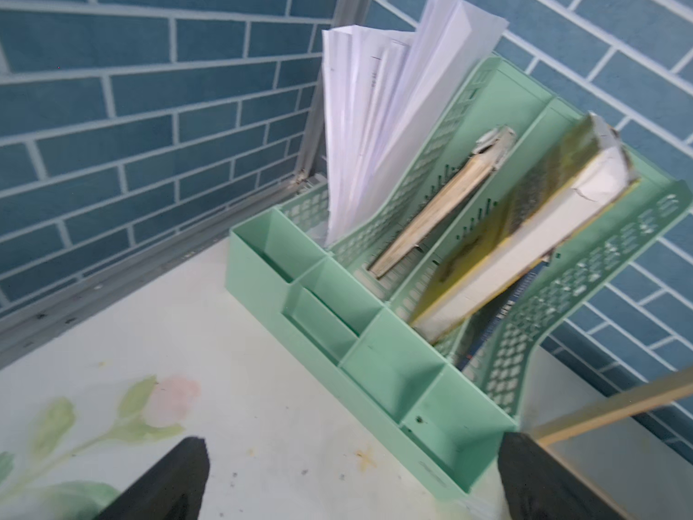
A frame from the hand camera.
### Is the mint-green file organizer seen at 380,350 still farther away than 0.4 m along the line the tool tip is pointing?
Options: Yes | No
No

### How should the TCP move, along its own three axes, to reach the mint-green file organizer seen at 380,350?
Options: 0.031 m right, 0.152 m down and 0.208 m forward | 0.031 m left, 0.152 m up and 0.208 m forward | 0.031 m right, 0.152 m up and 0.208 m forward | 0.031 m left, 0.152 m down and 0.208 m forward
0.031 m right, 0.152 m down and 0.208 m forward

